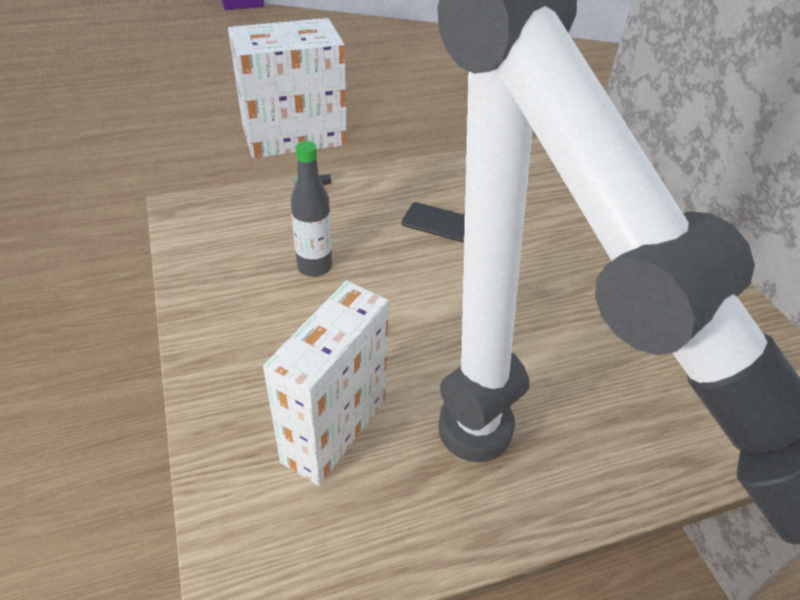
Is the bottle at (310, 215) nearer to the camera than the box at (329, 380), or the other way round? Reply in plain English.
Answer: Measured from the camera, the closer of the box at (329, 380) and the bottle at (310, 215) is the box.
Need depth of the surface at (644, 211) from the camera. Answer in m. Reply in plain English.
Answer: Measured from the camera, the surface at (644, 211) is 0.45 meters away.
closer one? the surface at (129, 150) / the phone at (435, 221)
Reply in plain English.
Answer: Between the surface at (129, 150) and the phone at (435, 221), the lens is nearest to the phone at (435, 221).
